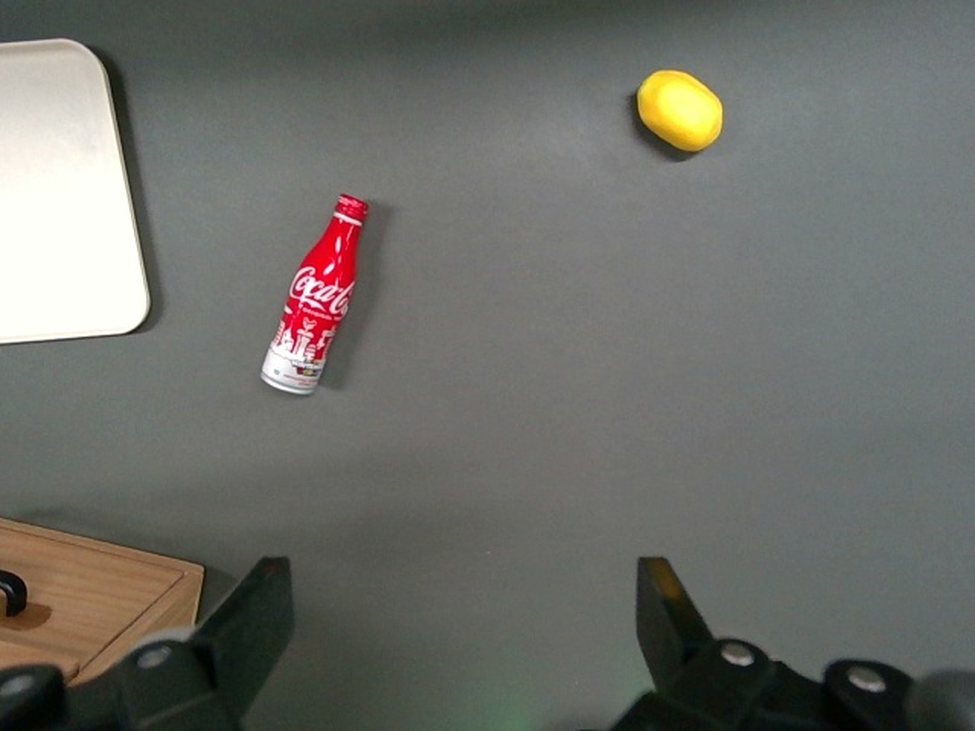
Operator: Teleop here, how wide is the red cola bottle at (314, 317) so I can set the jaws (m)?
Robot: around 0.055 meters
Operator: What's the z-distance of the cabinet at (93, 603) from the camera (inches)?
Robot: around 21.1 inches
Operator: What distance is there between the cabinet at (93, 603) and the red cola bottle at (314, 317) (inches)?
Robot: around 13.2 inches
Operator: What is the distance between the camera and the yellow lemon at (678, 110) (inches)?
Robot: around 20.4 inches
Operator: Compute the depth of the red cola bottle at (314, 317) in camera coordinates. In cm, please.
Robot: around 54.3 centimeters
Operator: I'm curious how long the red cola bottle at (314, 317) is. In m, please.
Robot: around 0.195 meters
